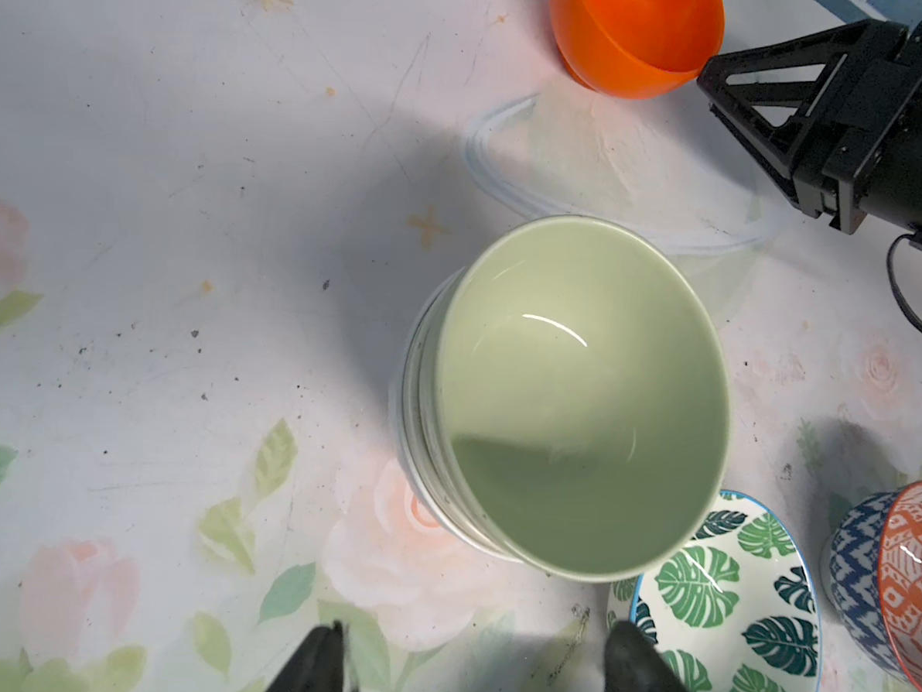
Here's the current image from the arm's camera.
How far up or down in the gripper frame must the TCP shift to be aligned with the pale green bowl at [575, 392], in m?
Shift 0.035 m down.

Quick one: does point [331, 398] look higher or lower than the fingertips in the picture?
Point [331, 398] is higher in the picture.

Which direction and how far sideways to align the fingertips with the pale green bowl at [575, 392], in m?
Roughly 0.044 m right.

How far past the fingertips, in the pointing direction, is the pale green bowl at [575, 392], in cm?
12.9 cm ahead.

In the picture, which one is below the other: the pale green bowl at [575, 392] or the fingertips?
The fingertips appear below the pale green bowl at [575, 392] in the picture.

